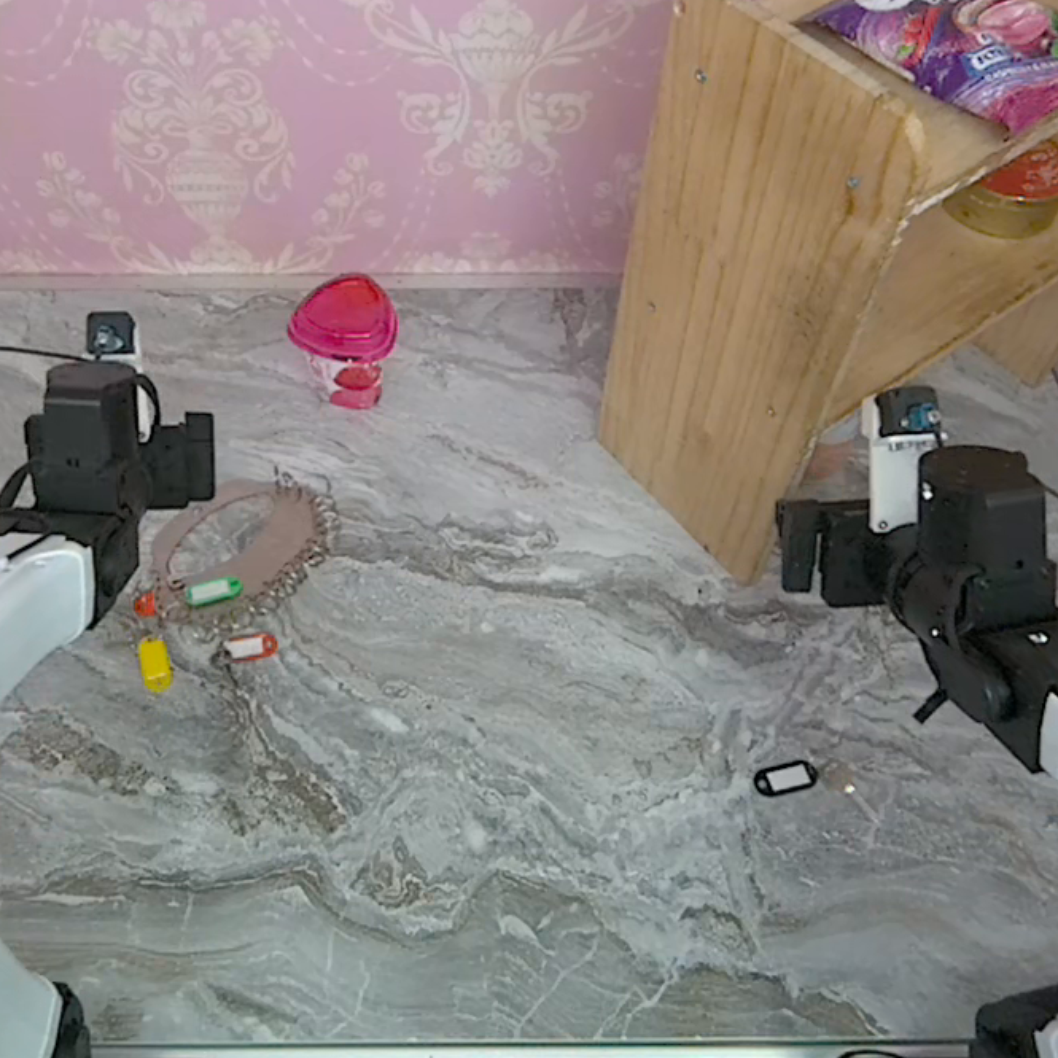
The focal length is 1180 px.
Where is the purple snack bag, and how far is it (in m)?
(955, 32), 0.731 m
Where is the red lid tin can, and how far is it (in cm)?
(1020, 199), 94.9 cm
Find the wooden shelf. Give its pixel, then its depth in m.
(805, 245), 0.754 m
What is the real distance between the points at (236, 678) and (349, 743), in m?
0.108
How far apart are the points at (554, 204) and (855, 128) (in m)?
0.535
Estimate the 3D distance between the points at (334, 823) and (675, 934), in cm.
25.3
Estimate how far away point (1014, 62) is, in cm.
71.4
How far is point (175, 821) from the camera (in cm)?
87.6
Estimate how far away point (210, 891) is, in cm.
84.5
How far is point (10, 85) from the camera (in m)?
1.093
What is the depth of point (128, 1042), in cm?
78.7
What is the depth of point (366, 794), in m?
0.889
